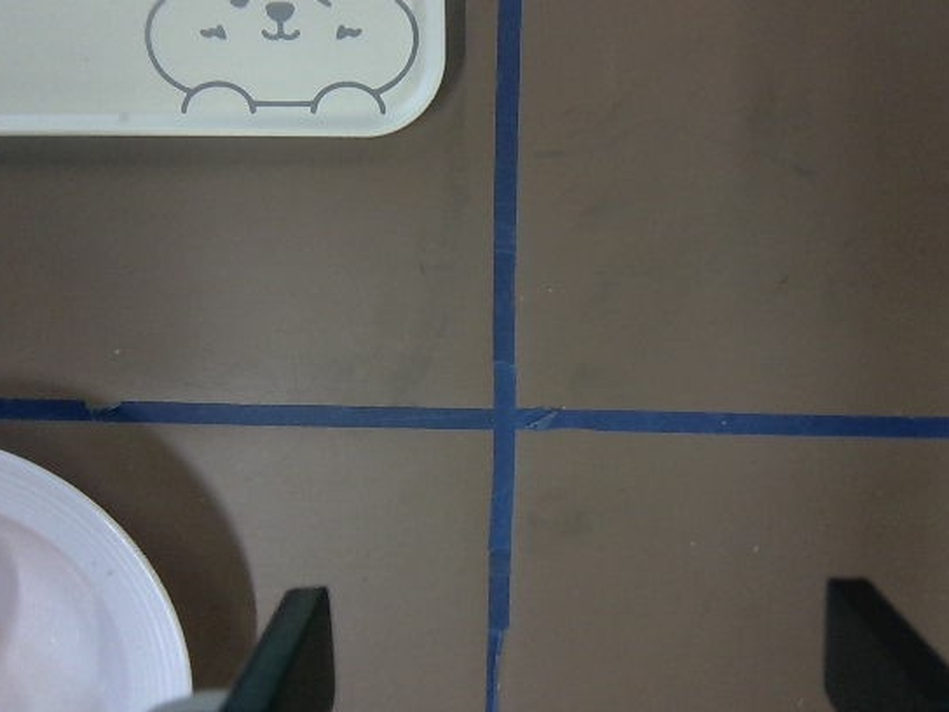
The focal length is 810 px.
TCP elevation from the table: 0.209 m.
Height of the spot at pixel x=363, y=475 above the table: 0.000 m.
